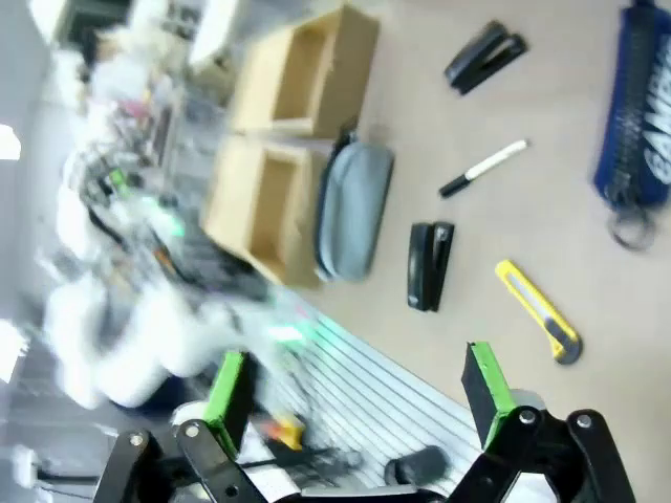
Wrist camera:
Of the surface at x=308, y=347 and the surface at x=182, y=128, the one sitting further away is the surface at x=182, y=128.
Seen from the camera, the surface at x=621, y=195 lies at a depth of 25.4 centimetres.
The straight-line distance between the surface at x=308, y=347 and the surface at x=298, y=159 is 52.9 centimetres.
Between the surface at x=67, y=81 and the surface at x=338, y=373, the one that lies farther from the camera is the surface at x=67, y=81.
